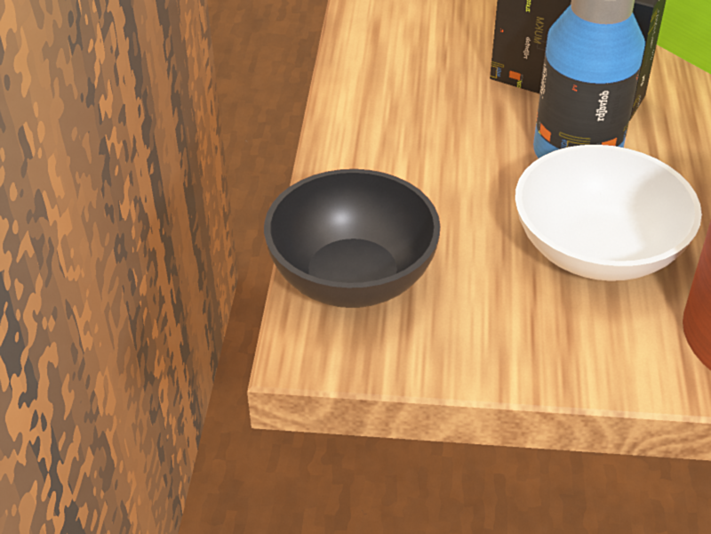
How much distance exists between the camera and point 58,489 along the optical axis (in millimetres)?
786

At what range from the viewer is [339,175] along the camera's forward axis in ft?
1.782

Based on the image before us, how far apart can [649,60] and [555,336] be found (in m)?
0.193

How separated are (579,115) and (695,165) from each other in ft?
0.262

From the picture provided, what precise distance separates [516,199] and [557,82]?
0.071 m

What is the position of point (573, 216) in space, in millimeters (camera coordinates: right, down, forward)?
(111, -25, 561)

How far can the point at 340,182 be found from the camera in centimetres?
54.5

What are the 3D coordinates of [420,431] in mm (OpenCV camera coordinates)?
(29, 74, 497)

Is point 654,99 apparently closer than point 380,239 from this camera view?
No

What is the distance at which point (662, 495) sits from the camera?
4.006 feet

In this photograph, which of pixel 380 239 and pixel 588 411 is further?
pixel 380 239

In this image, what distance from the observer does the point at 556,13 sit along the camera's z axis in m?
0.603

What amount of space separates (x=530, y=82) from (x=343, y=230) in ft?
0.542

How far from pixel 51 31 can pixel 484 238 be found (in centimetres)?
33.8

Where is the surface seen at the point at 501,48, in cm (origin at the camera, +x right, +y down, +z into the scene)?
(8.4, -12.5, 63.6)

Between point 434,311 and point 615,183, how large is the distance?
12.3 cm

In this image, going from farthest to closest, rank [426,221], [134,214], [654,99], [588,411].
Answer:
1. [134,214]
2. [654,99]
3. [426,221]
4. [588,411]

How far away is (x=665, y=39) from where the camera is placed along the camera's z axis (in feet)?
2.207

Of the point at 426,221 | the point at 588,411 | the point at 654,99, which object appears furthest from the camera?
the point at 654,99

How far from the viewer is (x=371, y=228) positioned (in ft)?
1.806

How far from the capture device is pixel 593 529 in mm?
1191

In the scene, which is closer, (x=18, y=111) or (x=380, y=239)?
(x=380, y=239)

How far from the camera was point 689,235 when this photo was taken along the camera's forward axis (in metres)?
0.514
